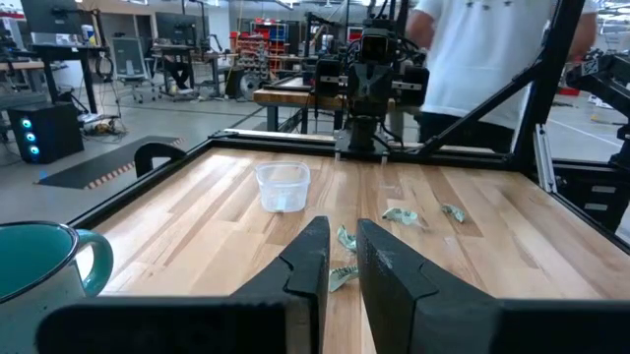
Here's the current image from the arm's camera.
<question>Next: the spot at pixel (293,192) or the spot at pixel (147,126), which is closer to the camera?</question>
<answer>spot at pixel (293,192)</answer>
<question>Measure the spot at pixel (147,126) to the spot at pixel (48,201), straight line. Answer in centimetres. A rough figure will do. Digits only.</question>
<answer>174</answer>
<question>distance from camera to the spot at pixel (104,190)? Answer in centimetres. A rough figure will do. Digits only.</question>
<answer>239</answer>
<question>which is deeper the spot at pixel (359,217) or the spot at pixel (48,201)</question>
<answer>spot at pixel (48,201)</answer>
